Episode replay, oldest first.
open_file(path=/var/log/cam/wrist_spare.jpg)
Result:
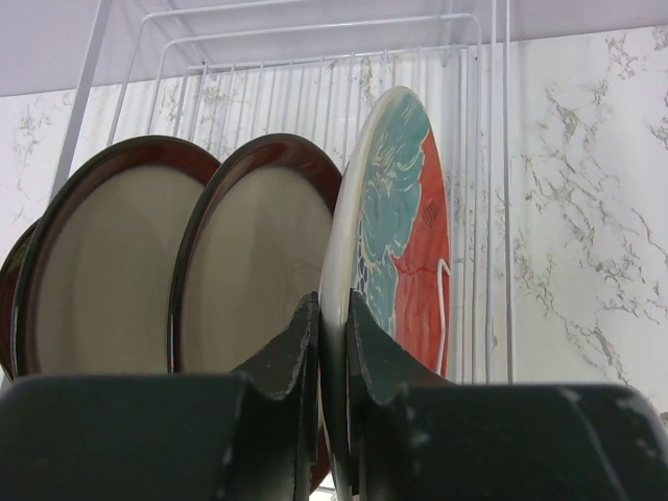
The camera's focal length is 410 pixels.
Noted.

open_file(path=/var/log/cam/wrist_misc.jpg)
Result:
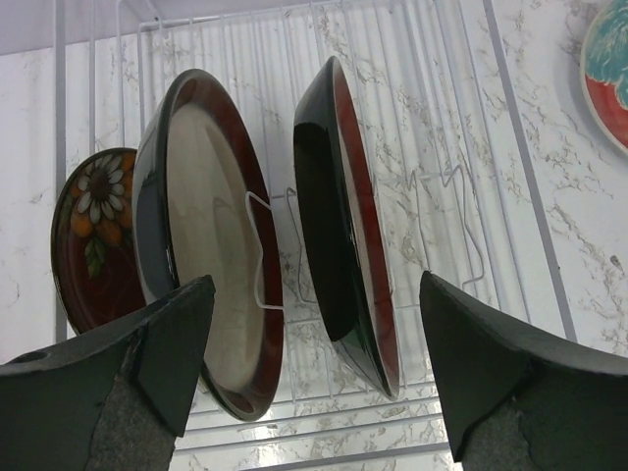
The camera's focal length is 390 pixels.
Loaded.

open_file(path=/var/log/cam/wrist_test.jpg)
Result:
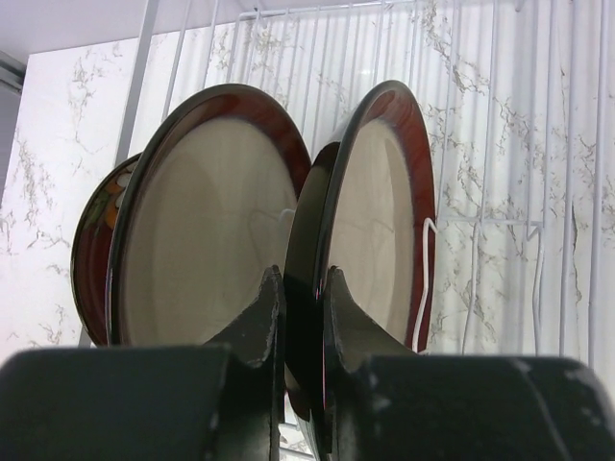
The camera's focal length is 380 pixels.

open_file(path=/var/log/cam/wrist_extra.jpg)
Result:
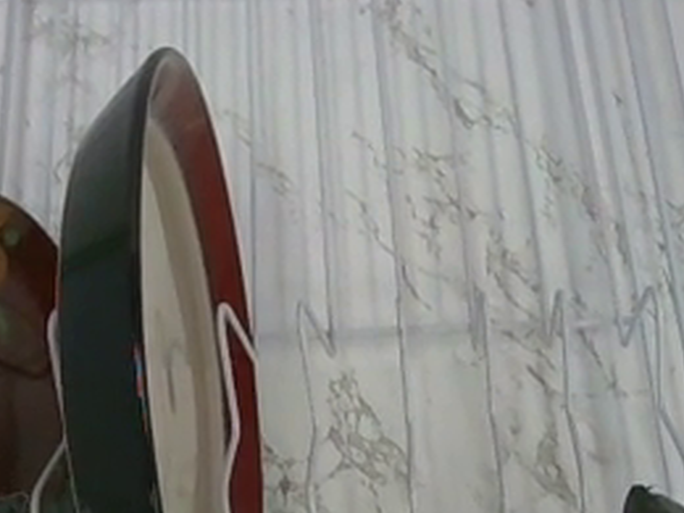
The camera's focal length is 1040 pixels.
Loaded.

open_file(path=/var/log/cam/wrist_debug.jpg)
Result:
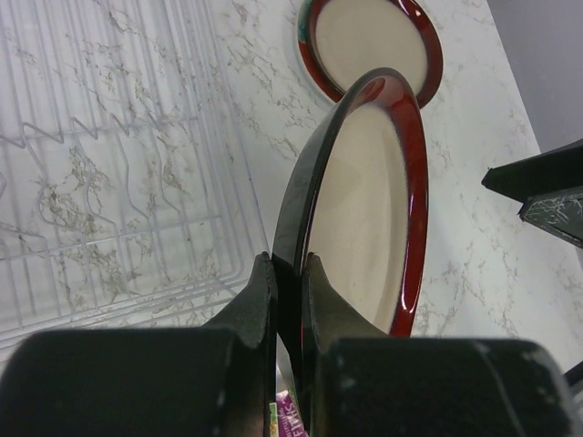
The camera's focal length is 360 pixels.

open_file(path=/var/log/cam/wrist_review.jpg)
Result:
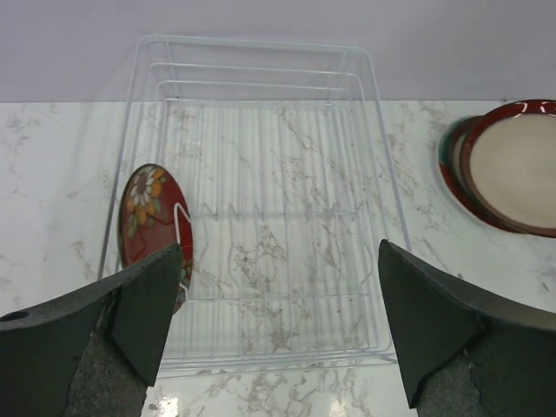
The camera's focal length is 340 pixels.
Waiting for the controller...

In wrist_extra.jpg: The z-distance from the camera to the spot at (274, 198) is 48.2 cm.
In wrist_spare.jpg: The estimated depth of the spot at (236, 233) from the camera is 19.7 cm.
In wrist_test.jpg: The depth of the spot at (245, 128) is 21.8 cm.
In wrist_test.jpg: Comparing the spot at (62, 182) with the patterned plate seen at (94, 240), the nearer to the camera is the patterned plate seen at (94, 240).
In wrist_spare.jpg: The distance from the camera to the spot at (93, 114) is 44.9 cm.
